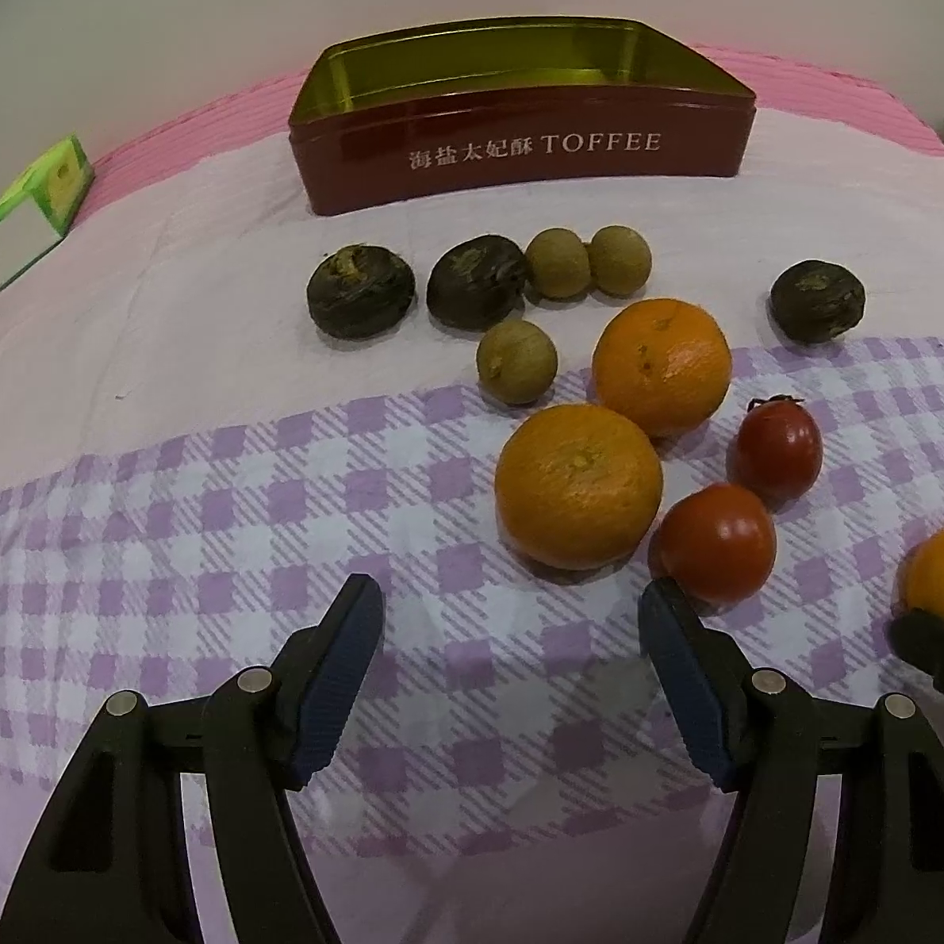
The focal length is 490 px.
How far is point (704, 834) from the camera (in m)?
0.09
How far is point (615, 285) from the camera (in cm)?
16.7
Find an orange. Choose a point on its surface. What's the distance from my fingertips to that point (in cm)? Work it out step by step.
Where the fingertips would meet: pixel (510, 581), depth ~ 13.1 cm
Orange: pixel (580, 473), depth ~ 10.8 cm
Ahead = object depth - fingertip depth = 10.8 - 13.1 = -2.3 cm
Right of the fingertips ~ 1.5 cm
Down from the fingertips ~ -3.0 cm
Distance = sqrt(ahead**2 + right**2 + down**2) = sqrt((-2.3)**2 + 1.5**2 + (-3.0)**2) = 4.1 cm
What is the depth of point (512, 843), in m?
0.09
